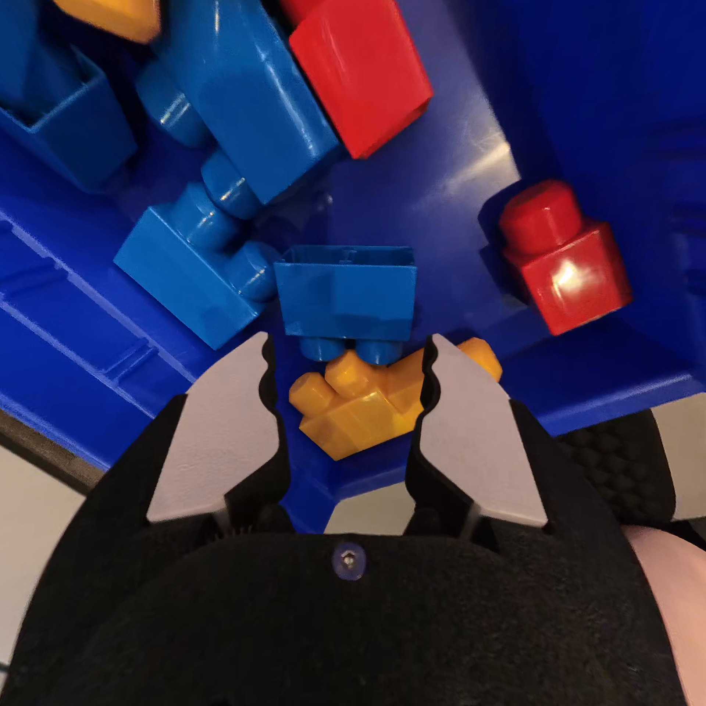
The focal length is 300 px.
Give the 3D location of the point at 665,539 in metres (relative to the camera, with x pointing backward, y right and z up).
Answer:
(-0.213, 0.225, -0.134)

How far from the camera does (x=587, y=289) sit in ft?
0.394

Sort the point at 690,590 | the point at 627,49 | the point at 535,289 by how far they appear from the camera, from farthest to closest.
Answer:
the point at 690,590 > the point at 535,289 > the point at 627,49

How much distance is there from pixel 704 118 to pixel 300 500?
21.0 cm

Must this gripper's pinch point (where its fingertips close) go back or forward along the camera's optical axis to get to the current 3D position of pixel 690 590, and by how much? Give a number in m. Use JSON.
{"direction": "forward", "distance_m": 0.044}

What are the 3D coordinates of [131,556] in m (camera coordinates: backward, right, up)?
(-0.053, -0.039, -0.036)

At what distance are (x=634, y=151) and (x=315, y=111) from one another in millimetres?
99

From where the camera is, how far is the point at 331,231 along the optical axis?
0.153 metres

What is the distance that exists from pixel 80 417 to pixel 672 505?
0.351 m

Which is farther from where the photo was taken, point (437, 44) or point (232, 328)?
point (232, 328)

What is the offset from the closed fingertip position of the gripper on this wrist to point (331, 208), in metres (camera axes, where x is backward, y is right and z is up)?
(-0.003, -0.010, 0.064)

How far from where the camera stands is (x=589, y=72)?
0.087 meters

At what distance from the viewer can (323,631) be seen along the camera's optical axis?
42mm

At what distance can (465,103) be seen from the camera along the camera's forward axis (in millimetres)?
119

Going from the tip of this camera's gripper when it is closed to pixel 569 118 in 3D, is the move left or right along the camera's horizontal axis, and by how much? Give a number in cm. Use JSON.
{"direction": "right", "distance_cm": 7.7}

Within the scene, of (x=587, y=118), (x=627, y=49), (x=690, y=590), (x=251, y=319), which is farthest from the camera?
(x=690, y=590)

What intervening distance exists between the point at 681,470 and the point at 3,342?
38.3 centimetres

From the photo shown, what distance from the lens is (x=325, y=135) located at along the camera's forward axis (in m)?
0.103

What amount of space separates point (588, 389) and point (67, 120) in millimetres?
226

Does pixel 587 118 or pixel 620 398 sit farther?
pixel 620 398

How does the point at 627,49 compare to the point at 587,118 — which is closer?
the point at 627,49

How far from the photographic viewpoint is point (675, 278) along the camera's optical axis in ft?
0.332

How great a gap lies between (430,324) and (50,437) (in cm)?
17.4

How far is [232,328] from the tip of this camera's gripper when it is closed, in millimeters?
62

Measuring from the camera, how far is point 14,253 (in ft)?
0.381

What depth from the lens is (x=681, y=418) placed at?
0.617ft

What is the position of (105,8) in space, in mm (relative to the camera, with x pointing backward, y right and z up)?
(-75, -63, 88)
